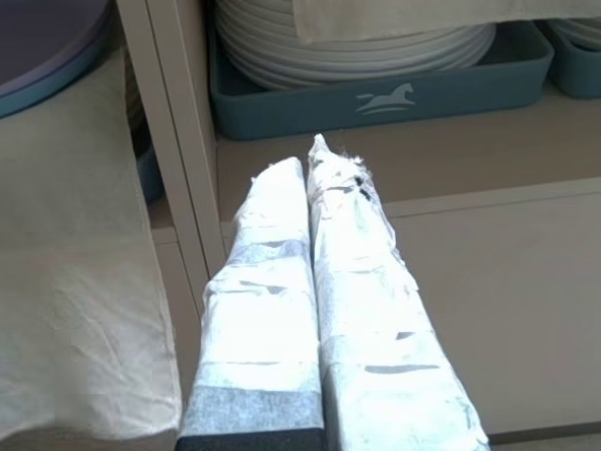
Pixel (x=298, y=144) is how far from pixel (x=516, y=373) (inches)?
11.3 inches
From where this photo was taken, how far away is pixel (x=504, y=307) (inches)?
20.6 inches
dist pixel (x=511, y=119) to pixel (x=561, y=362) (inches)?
9.1 inches
